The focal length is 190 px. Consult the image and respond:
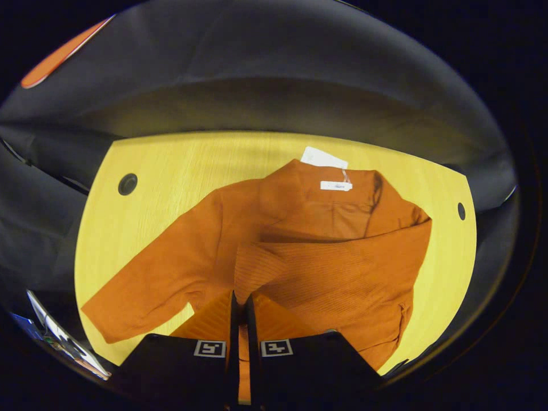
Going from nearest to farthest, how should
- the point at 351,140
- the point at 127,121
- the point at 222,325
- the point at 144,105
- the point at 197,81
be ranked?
the point at 222,325 → the point at 197,81 → the point at 144,105 → the point at 127,121 → the point at 351,140

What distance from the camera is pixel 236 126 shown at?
32.8cm

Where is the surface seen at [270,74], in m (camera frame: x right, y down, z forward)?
(0.006, -0.180, 0.170)

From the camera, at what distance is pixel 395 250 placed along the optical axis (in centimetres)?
27.0

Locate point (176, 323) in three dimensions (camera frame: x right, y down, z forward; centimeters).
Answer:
(-15.7, 23.4, 22.1)

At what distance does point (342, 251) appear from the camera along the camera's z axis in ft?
0.881

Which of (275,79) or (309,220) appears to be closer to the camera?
(275,79)

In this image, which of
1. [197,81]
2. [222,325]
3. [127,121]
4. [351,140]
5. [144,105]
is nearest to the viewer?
[222,325]

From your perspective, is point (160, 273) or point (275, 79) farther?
point (160, 273)

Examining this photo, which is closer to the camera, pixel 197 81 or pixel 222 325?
pixel 222 325

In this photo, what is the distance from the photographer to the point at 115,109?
0.183 m

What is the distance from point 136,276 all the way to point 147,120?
343mm

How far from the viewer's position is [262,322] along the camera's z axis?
0.301ft

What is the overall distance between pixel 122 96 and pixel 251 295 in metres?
0.338

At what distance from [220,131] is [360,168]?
30.6cm

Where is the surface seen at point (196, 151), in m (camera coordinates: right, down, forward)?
(-0.155, -0.128, 0.339)

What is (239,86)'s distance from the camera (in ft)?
0.635

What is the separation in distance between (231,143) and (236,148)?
0.020 meters

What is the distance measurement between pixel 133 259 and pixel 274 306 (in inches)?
11.58

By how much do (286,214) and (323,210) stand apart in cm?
6.6

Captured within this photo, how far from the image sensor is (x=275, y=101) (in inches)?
9.28

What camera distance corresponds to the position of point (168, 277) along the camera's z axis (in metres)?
0.246

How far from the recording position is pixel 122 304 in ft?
0.704
